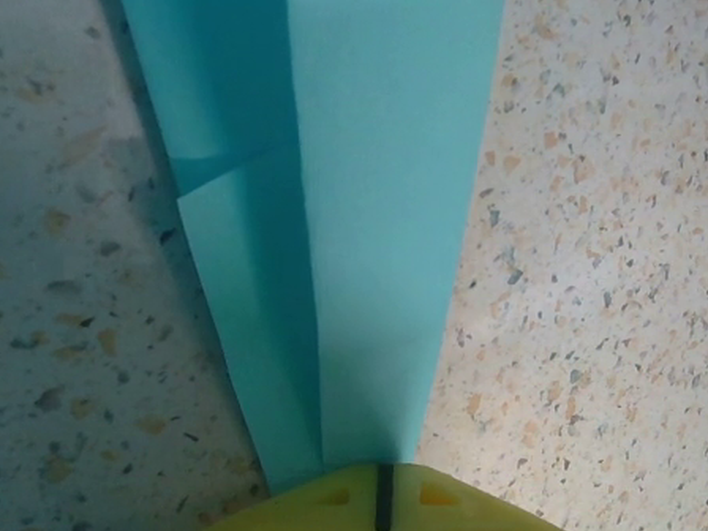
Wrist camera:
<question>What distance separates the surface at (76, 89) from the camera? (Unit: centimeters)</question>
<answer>Roughly 6.3 cm</answer>
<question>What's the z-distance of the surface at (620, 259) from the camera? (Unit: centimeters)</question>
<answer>Roughly 11.6 cm</answer>
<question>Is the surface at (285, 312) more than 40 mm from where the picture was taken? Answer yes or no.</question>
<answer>Yes</answer>
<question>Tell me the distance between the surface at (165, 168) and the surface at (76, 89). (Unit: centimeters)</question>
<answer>Roughly 1.2 cm</answer>
